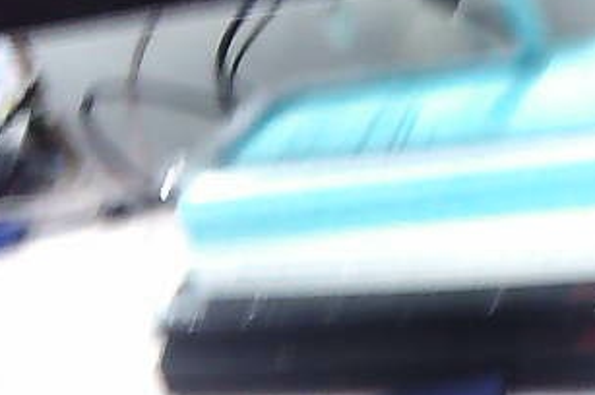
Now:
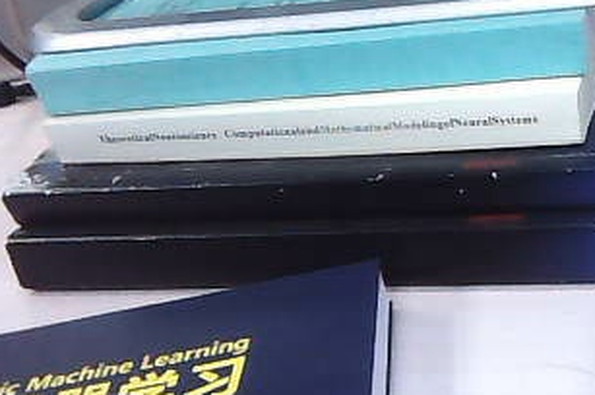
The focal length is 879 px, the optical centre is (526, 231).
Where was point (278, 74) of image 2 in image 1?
[398, 214]
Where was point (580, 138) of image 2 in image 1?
out of view
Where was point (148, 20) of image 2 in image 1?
[280, 167]
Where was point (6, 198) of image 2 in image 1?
[155, 330]
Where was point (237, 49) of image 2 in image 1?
[363, 193]
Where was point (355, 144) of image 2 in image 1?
[469, 274]
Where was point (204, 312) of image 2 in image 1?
out of view
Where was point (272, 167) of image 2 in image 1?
[394, 297]
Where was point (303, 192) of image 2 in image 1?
[424, 320]
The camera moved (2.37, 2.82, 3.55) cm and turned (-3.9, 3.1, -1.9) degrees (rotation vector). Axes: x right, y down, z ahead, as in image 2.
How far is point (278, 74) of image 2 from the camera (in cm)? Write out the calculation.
In image 1: (398, 214)
Lens distortion: small
Corrected for the turn = (398, 214) rotated by (3.9, -3.1, 1.9) degrees = (350, 148)
Shift in y = 148 - 74 = 74 px
Pixels from centre = 148 - 231 = -83 px
Depth = (focal length × move down - pixels from centre × move ahead) / shift = (879 × 2.82 - (-83) × 3.55) / 74 = (2478.78 - (-294.65)) / 74 = 2773.43 / 74 = 37.5 cm
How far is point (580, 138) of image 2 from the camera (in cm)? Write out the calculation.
In image 1: out of view, so can't triangulate
Depth ≈ 35.3 cm
